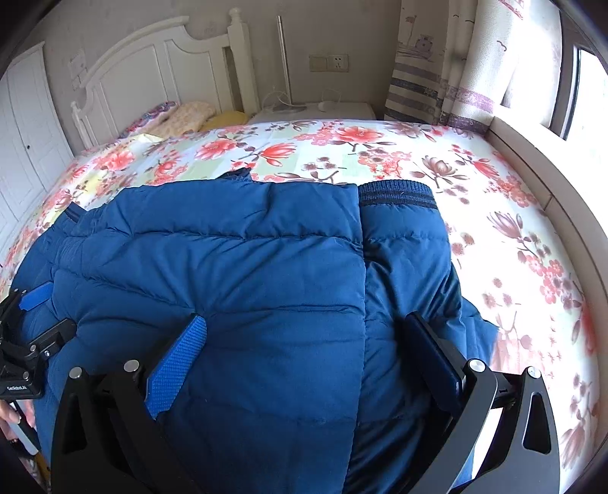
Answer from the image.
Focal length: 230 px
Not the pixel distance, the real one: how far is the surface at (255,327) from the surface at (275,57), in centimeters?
roughly 116.0 centimeters

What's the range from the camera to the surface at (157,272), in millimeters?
roughly 121 millimeters

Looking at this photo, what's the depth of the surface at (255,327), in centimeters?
roughly 10.2 centimeters

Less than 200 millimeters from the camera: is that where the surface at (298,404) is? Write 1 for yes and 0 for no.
1

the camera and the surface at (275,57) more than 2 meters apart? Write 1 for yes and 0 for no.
0

